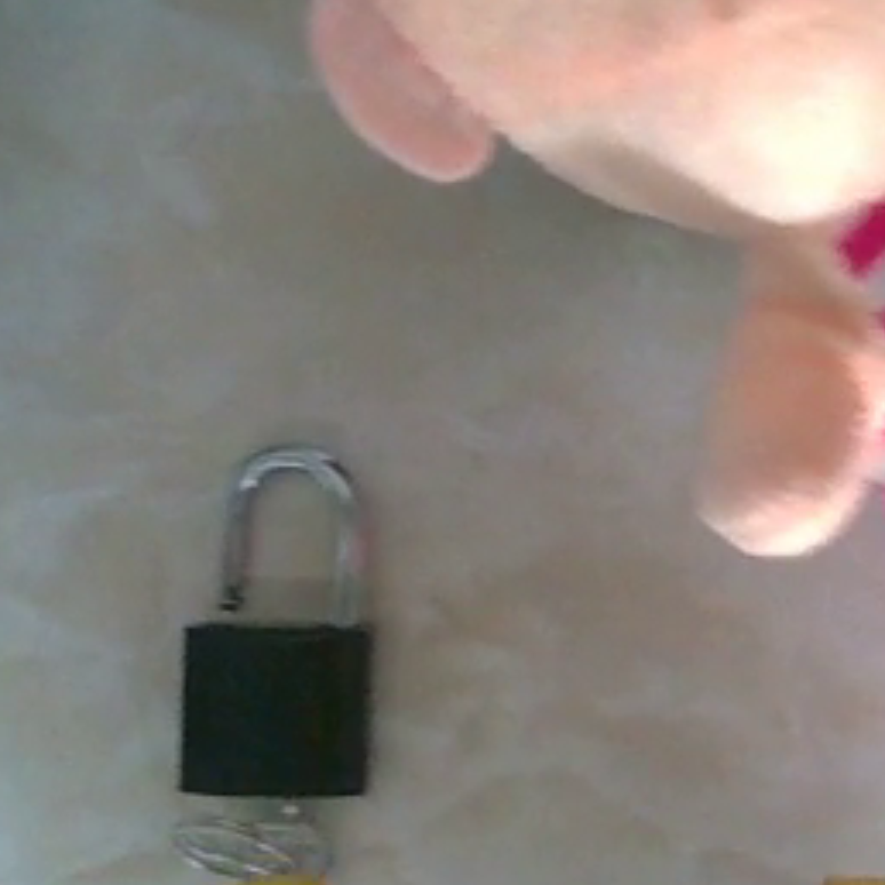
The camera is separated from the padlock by 8.8 inches.
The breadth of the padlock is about 1.1 inches.
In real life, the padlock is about 2.3 inches long.
